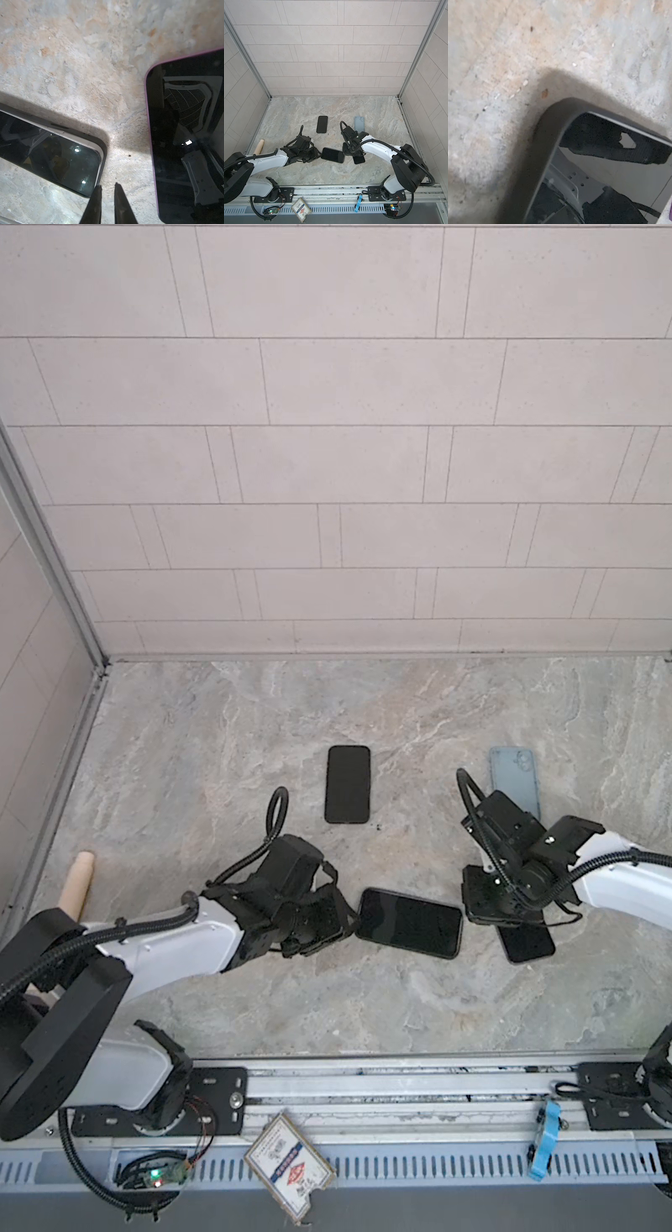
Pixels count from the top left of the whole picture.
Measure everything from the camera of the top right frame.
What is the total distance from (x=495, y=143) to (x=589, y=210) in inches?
2.59

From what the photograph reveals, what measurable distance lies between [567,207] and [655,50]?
9.9 cm

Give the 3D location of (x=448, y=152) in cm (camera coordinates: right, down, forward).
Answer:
(-3.5, 1.2, 8.1)

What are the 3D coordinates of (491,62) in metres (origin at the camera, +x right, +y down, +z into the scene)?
(-0.022, -0.015, 0.086)

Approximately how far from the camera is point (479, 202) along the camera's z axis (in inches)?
3.83

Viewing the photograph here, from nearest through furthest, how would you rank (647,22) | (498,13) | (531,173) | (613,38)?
(498,13) < (531,173) < (613,38) < (647,22)

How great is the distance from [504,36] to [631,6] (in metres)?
0.078

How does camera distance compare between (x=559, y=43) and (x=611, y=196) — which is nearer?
(x=559, y=43)

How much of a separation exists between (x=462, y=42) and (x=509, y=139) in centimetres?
3.9

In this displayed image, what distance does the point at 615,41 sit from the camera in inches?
5.48

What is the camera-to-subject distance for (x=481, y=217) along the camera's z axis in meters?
0.100

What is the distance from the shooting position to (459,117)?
3.19 inches

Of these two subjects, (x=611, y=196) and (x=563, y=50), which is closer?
(x=563, y=50)

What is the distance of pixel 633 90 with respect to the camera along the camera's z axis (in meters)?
0.167

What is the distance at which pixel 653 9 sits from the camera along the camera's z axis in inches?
6.26

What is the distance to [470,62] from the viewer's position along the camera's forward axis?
0.080m

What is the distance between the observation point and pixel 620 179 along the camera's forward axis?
0.159 meters
